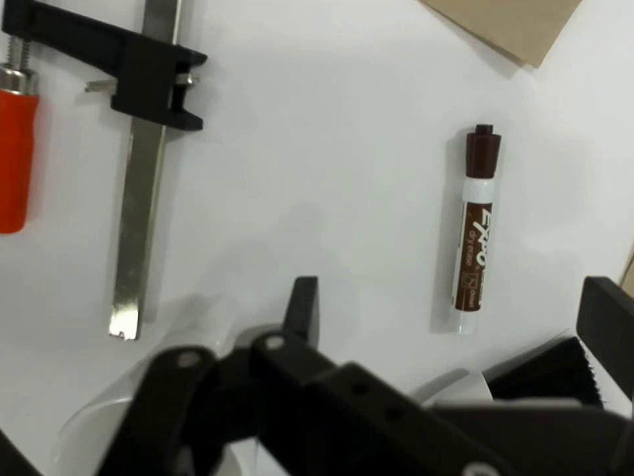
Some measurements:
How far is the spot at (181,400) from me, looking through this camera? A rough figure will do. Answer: 96mm
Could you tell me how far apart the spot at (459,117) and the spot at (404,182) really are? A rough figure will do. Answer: 47mm
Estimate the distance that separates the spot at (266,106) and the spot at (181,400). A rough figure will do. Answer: 201mm
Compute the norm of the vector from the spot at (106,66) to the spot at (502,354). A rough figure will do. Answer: 279mm
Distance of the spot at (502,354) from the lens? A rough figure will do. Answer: 302mm
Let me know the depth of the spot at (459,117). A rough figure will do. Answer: 264mm
